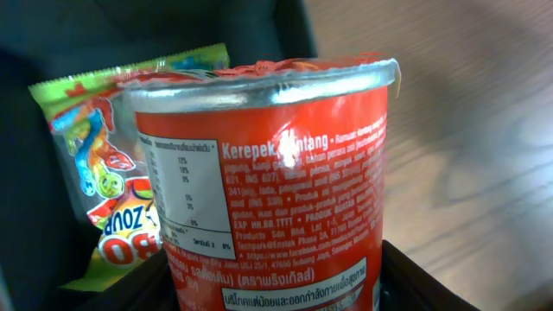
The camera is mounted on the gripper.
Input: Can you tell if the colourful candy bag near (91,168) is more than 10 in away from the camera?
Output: No
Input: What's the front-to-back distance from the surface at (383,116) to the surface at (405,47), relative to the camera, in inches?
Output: 7.6
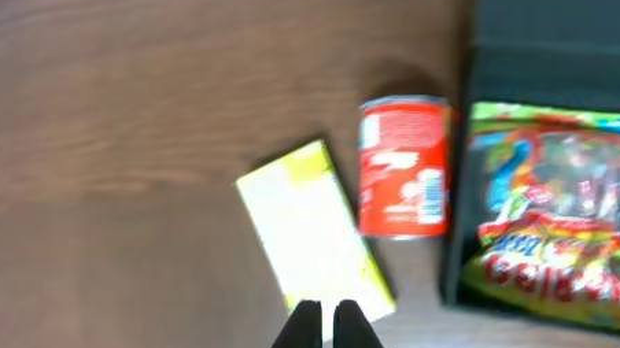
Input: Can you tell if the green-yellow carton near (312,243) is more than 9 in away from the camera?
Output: Yes
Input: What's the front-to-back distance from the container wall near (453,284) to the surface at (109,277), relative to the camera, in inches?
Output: 5.1
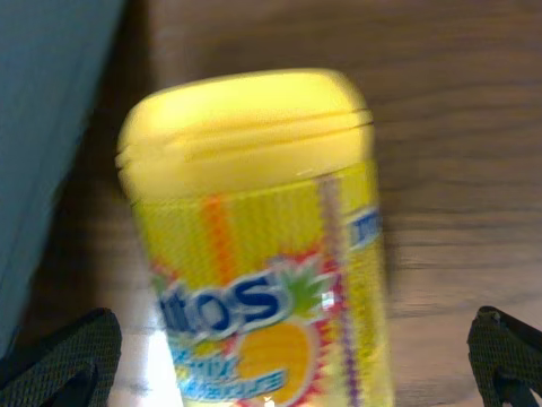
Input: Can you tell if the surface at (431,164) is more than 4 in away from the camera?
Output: Yes
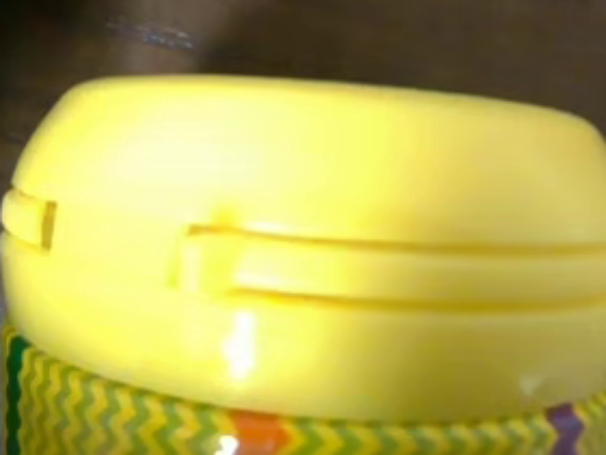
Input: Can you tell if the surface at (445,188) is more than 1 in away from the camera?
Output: Yes
